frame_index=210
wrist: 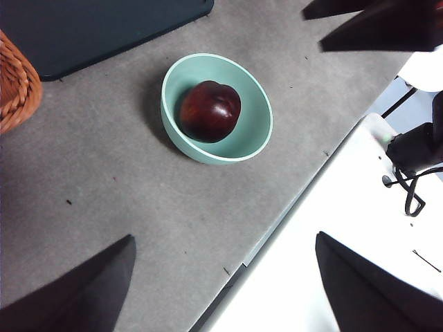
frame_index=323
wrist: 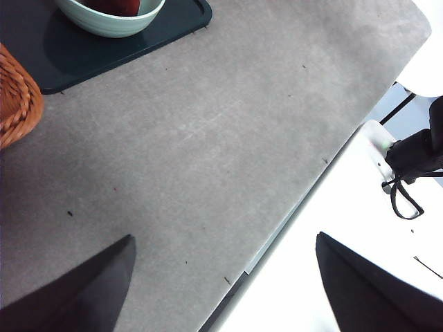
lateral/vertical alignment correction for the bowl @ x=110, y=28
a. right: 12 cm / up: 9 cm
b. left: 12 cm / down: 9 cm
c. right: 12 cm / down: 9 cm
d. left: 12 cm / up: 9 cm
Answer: d.
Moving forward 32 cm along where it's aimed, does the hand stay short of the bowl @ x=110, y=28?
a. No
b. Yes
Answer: a.
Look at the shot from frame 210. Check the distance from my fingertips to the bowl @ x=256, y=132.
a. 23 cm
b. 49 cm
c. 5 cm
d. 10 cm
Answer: a.
